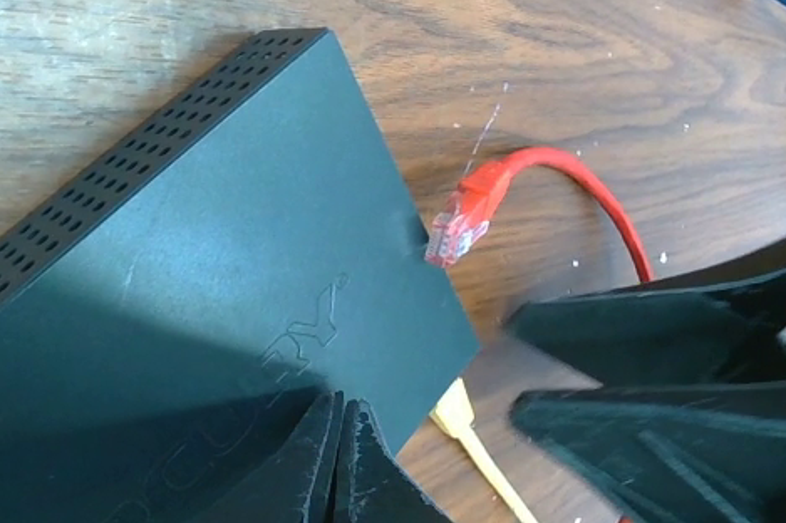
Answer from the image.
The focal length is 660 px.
**Question:** How far away along the pointing direction is the yellow plug from the gripper fingertips, in cm? Roughly is fine.
**Answer:** 3

**Question:** what sideways move puts the gripper in line with the yellow plug, in cm? Roughly is fine. Count right as positive.
**Answer:** 3

